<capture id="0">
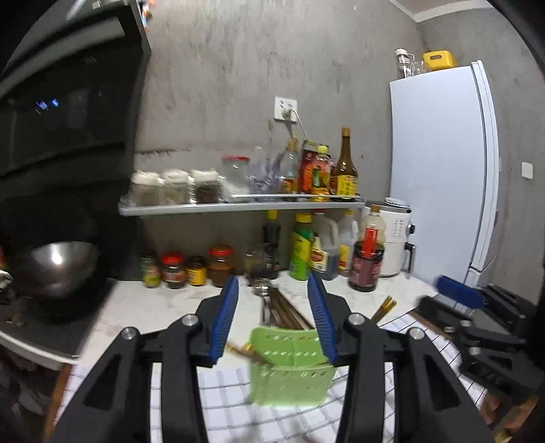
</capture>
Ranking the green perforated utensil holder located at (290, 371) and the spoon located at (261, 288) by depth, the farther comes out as the spoon.
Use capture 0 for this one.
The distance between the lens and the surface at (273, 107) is twenty-six inches.
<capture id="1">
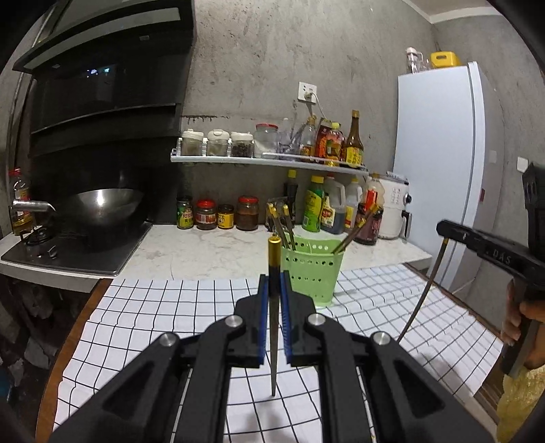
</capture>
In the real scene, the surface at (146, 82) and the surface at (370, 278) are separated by forty-one inches, point to point.
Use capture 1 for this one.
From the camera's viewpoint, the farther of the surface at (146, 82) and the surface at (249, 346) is the surface at (146, 82).
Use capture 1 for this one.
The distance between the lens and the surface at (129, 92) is twenty-one inches.
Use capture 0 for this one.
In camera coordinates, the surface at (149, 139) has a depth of twenty-two inches.
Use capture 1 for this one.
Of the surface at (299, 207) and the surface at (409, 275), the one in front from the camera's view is the surface at (409, 275).
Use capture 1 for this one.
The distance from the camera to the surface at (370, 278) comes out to twenty-two inches.
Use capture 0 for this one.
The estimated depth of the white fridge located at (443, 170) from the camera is twenty-three inches.
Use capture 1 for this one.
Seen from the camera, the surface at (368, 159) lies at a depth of thirty-eight inches.
